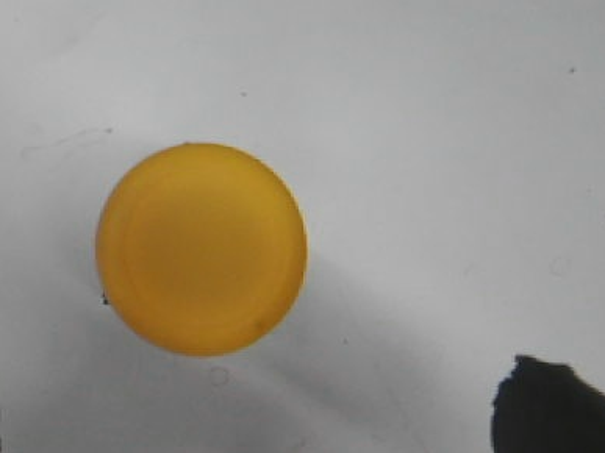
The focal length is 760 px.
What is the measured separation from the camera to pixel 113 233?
134mm

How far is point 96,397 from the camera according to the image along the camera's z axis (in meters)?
0.20

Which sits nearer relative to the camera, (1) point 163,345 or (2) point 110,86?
(1) point 163,345

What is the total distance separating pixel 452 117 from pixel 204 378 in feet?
0.34

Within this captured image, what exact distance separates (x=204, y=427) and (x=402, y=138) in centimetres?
10.0

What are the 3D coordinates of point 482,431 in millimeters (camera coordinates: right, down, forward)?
(51, 59, 224)

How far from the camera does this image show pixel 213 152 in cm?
14.0

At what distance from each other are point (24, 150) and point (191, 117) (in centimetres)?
4.6

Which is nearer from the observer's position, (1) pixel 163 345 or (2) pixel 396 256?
(1) pixel 163 345

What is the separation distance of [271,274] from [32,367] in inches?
3.71

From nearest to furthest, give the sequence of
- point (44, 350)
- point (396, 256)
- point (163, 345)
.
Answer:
point (163, 345), point (44, 350), point (396, 256)

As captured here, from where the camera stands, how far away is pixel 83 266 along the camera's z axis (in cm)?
20.4

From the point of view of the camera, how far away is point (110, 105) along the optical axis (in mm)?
209

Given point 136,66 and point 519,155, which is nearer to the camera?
point 136,66

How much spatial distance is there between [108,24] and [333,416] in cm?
12.6

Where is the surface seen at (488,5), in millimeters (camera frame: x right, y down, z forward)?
(55, -66, 235)

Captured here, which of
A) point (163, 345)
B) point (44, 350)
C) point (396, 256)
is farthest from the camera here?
point (396, 256)

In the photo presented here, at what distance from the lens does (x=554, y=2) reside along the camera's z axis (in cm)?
24.0

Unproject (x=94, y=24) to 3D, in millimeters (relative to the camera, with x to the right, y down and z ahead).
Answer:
(-58, -56, 210)

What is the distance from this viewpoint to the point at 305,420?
0.21 metres

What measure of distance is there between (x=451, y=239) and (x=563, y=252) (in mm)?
35

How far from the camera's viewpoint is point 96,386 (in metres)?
0.20

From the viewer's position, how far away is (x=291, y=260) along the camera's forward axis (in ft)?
0.46
